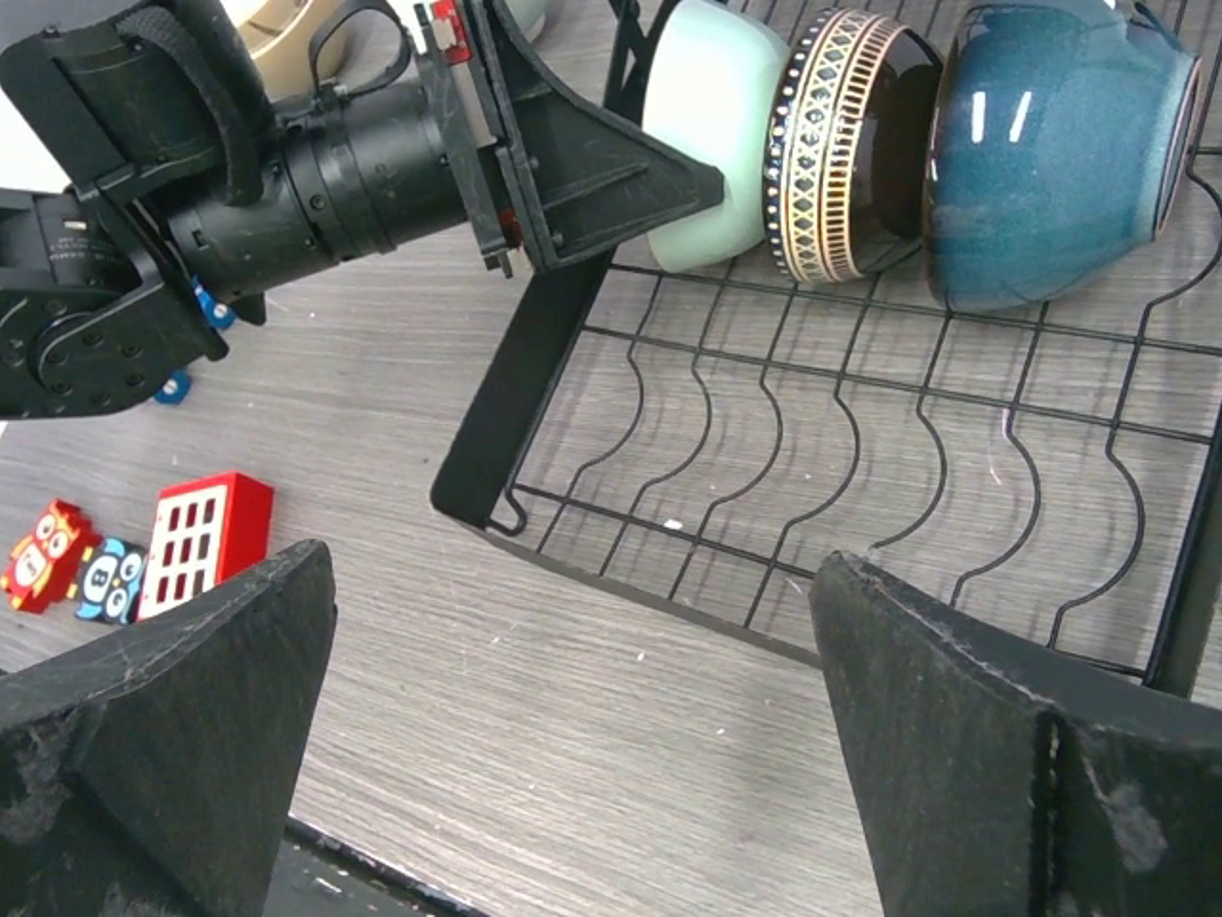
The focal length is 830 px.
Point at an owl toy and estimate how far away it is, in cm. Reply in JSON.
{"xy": [105, 587], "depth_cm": 51.9}
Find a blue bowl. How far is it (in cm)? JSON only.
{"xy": [1060, 134], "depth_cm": 26.0}
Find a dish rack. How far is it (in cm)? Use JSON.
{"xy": [730, 421], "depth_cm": 39.6}
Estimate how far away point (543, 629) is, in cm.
40.4
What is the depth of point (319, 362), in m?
0.537
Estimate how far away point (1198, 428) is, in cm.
30.2
